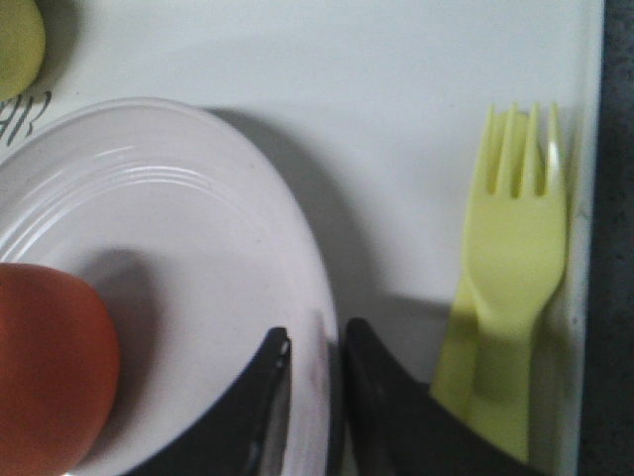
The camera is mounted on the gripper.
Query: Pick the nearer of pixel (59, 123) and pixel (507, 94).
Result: pixel (507, 94)
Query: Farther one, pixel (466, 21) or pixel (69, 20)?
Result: pixel (69, 20)
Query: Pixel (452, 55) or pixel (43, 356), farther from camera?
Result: pixel (452, 55)
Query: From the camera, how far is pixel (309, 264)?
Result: approximately 13.2 cm
